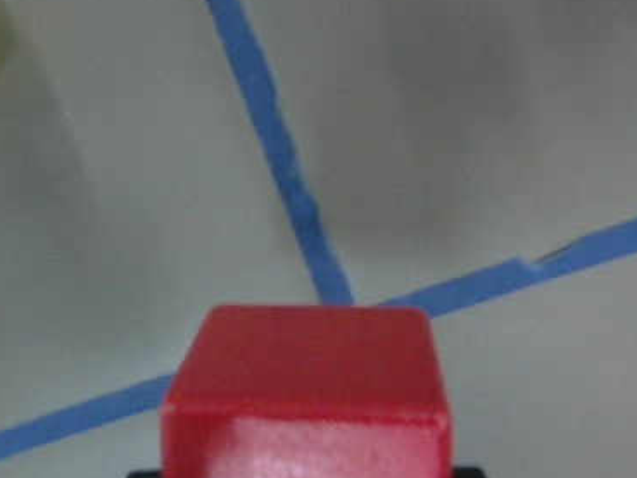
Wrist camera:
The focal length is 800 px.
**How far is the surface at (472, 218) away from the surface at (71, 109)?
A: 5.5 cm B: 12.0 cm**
B

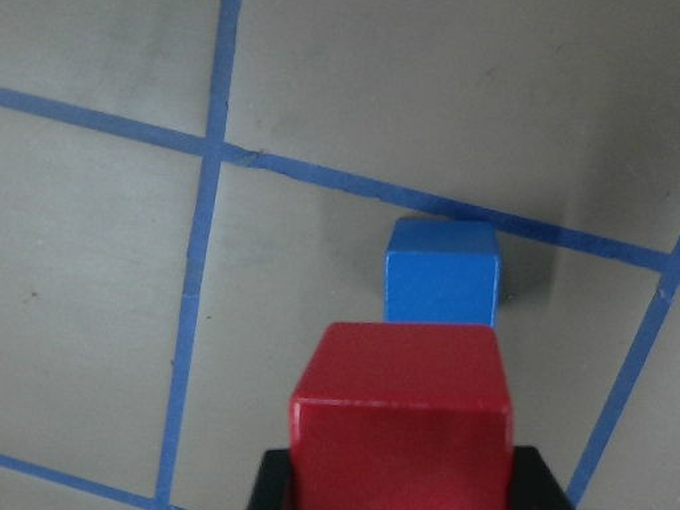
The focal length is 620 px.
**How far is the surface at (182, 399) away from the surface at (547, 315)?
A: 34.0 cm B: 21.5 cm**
B

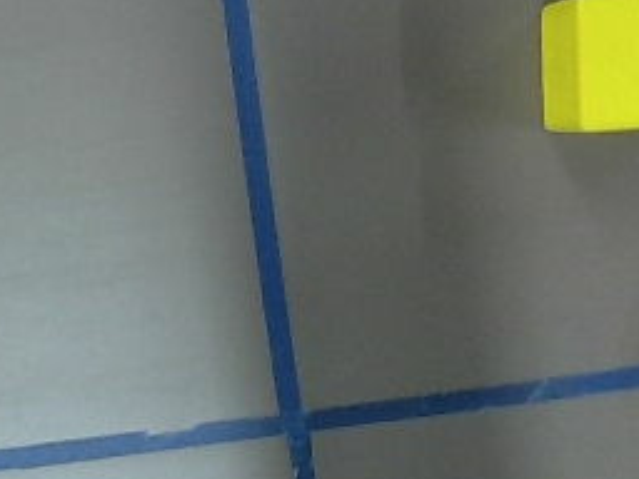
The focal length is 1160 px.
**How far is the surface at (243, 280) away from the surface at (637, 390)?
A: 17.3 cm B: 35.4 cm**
A

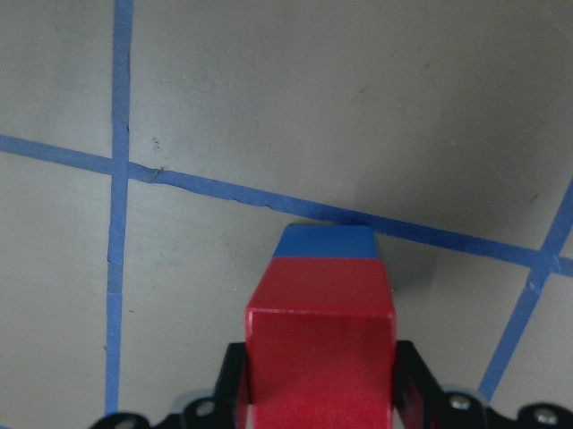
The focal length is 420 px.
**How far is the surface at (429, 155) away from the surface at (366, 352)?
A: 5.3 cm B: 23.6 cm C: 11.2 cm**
C

